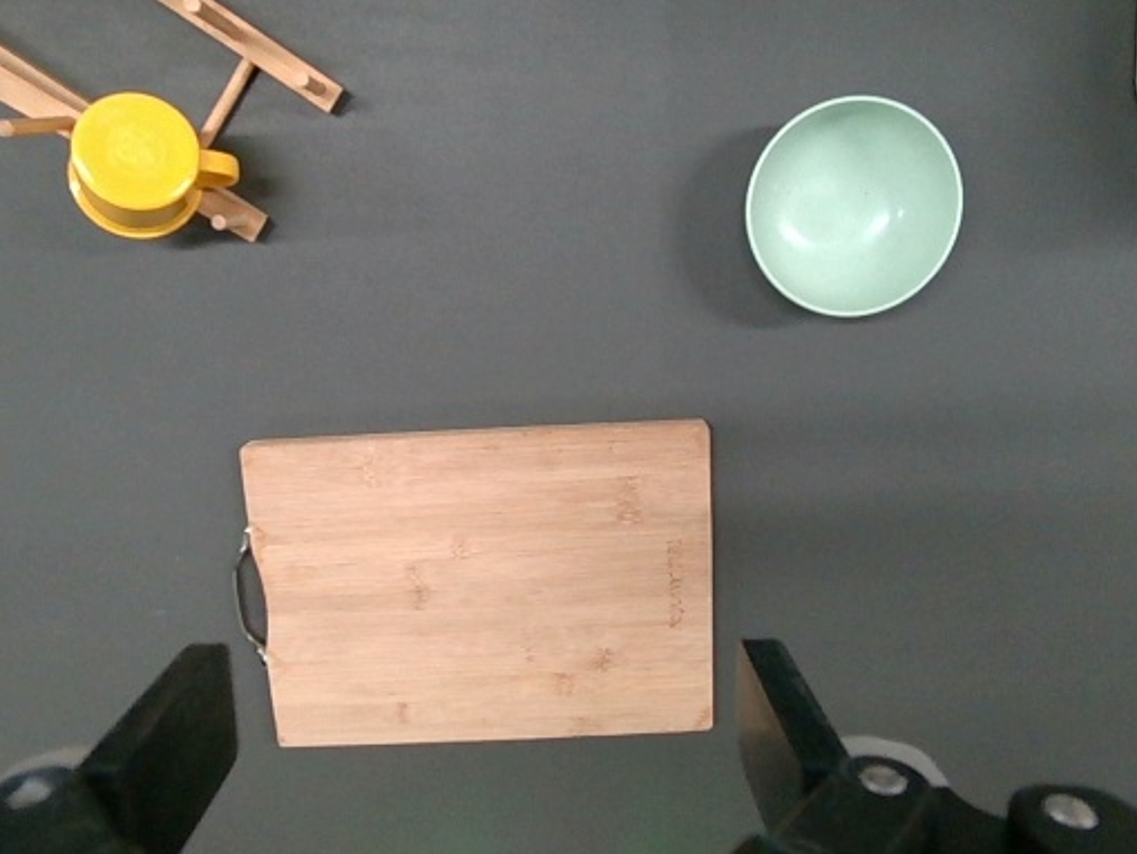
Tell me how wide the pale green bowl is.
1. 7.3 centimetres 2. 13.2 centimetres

2

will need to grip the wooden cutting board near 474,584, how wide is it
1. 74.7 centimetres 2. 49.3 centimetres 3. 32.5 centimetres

3

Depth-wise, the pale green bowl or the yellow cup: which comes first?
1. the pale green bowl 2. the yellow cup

2

